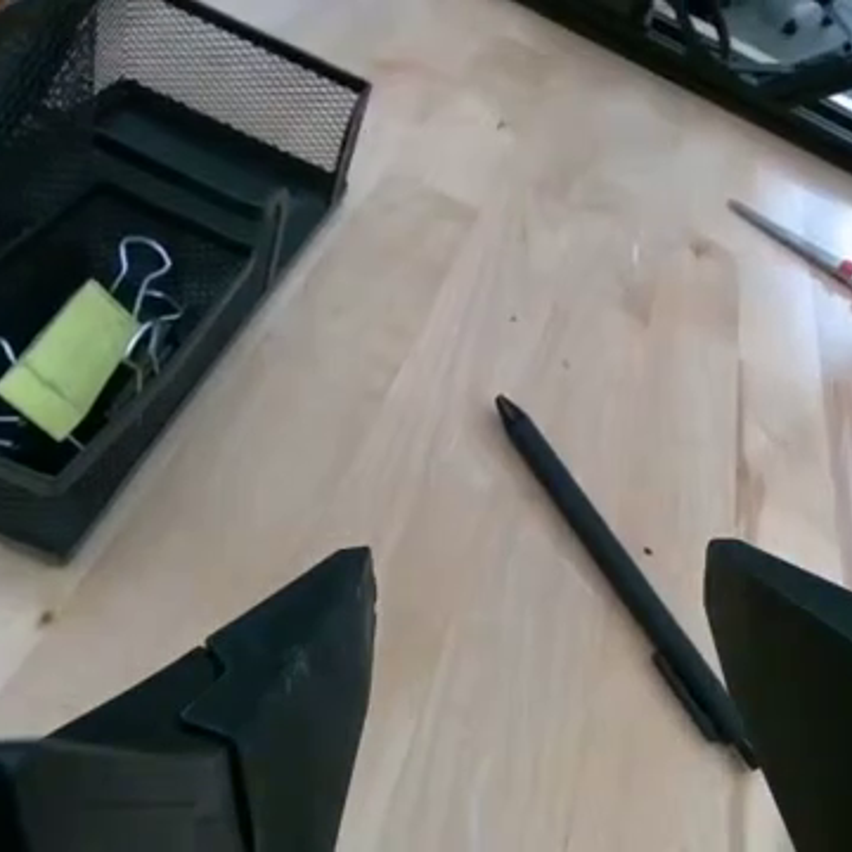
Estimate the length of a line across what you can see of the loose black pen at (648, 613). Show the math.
Actual size: about 14.1 cm
Edge pixels: (503, 396), (751, 768)
Apparent size = sqrt((751 - 503)^2 + (768 - 396)^2) = 447 px
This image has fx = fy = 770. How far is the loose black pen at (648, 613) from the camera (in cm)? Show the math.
Depth = focal length * actual size / apparent size = 770 * 14.1 / 447 = 24.3 cm
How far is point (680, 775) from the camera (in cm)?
21.4
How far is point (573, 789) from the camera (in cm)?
20.1
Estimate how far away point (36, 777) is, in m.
0.037
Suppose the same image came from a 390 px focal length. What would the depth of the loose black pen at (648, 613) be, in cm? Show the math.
Depth = focal length * actual size / apparent size = 390 * 14.1 / 447 = 12.3 cm
